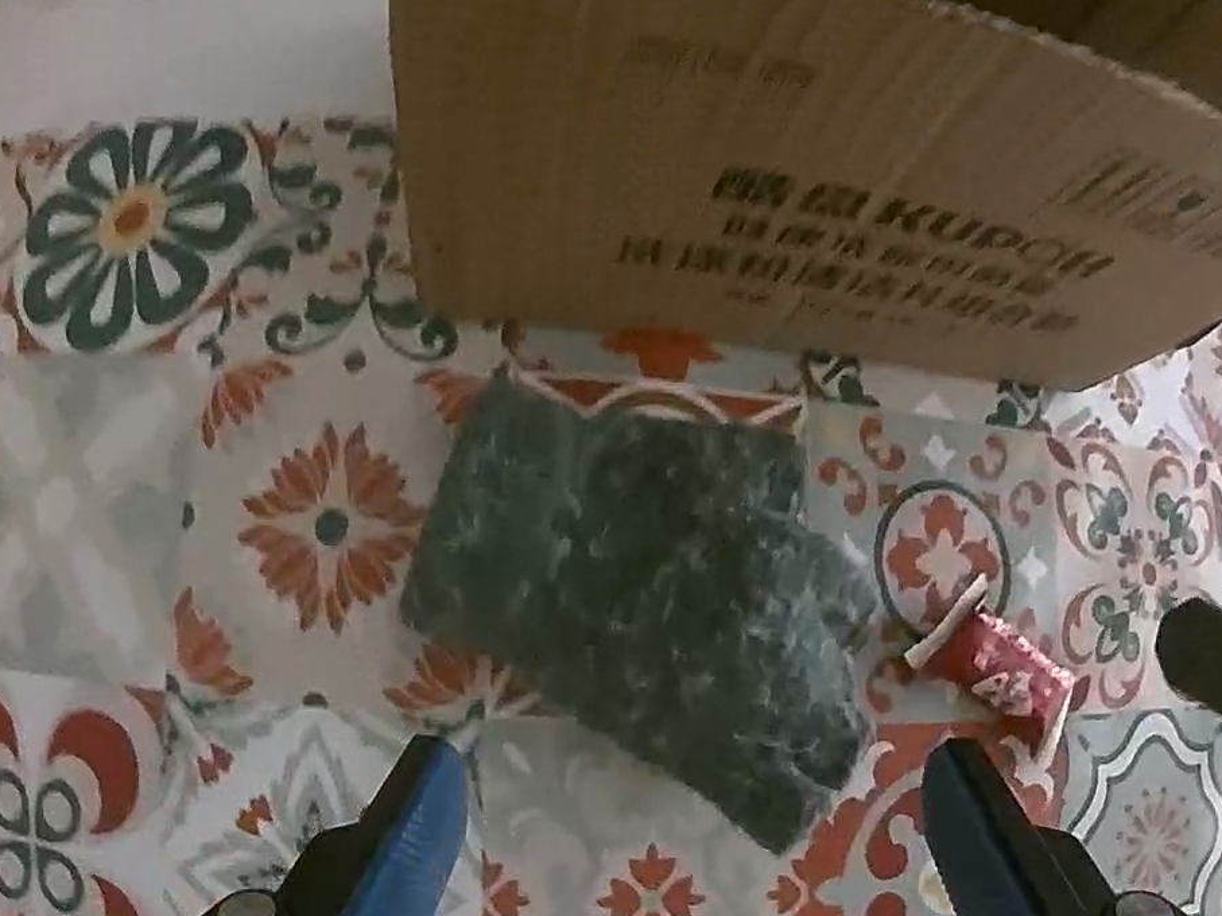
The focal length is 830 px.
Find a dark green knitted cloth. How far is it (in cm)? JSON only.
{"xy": [651, 581], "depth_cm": 20.1}
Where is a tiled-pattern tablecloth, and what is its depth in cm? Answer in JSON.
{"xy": [58, 486], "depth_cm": 19.6}
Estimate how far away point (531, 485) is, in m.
0.200
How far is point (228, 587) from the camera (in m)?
0.205
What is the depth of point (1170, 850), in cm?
25.6
